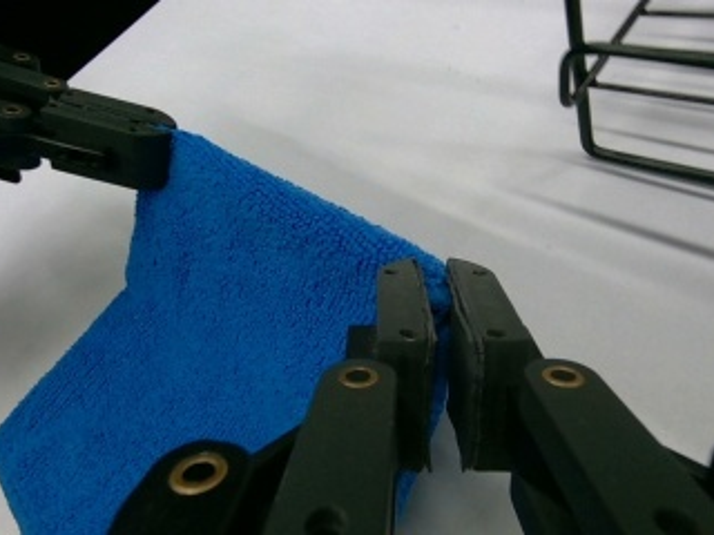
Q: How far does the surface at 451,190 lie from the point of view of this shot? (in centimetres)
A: 19.2
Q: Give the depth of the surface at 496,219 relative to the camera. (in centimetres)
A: 17.5
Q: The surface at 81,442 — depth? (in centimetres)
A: 18.5
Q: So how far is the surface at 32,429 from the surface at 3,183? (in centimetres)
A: 26.7
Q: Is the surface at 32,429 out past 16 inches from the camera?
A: nope
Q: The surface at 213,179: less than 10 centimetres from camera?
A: nope
